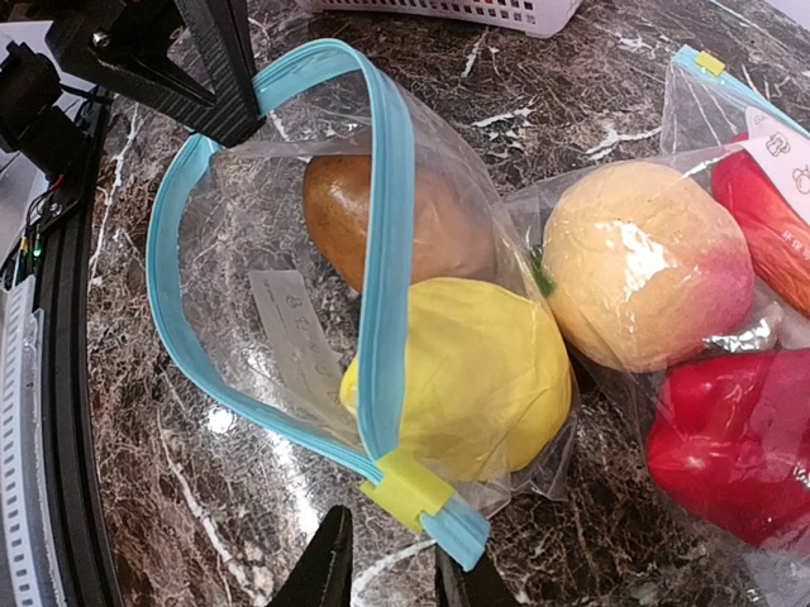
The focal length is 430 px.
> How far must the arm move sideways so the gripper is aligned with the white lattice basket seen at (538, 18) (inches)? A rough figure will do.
Probably 4 in right.
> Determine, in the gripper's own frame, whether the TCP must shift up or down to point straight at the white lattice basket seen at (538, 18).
Go up.
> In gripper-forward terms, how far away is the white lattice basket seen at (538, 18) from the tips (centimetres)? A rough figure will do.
26 cm in the pointing direction.
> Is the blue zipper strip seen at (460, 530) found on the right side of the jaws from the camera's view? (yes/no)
Yes
